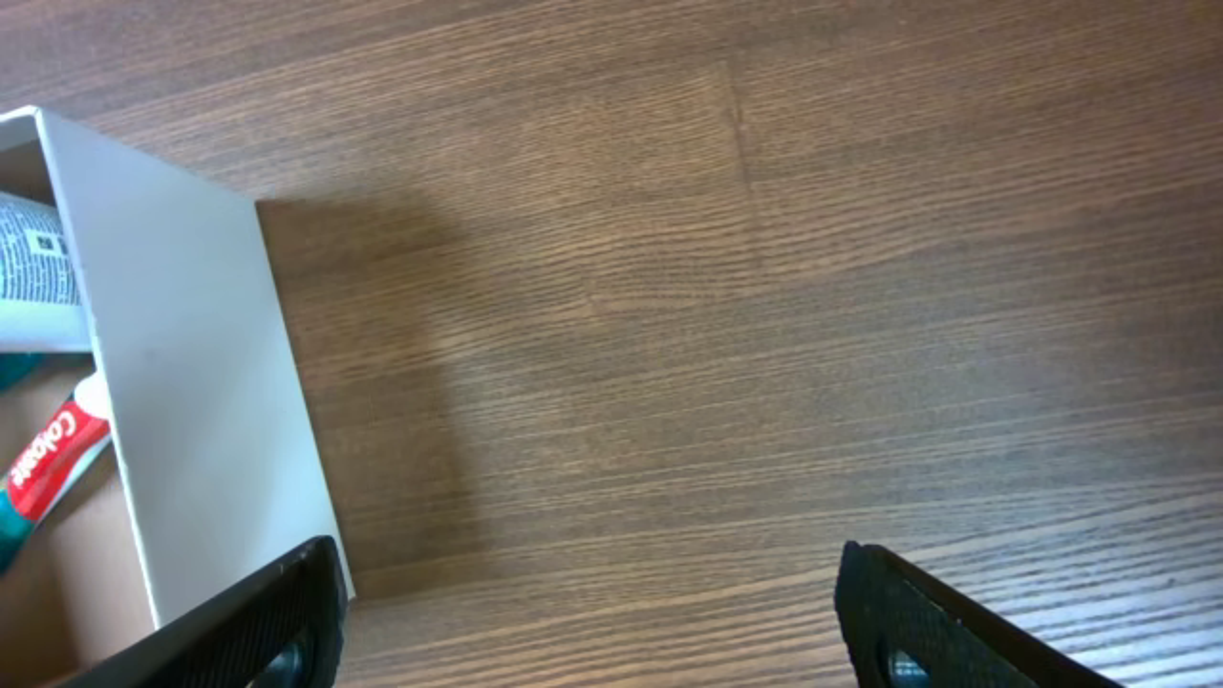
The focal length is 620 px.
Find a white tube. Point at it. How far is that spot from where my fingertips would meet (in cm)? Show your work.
Where the fingertips would meet: at (604, 570), depth ≈ 9.5 cm
White tube: at (44, 325), depth ≈ 20.0 cm
Ahead = object depth - fingertip depth = 20.0 - 9.5 = 10.5 cm
Right of the fingertips ≈ -18.2 cm
Down from the fingertips ≈ -4.0 cm
Straight-line distance = √(ahead² + right² + down²) = √(10.5² + (-18.2)² + (-4.0)²) = 21.4 cm
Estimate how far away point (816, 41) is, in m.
0.268
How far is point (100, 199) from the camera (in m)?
0.194
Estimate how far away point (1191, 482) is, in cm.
24.7
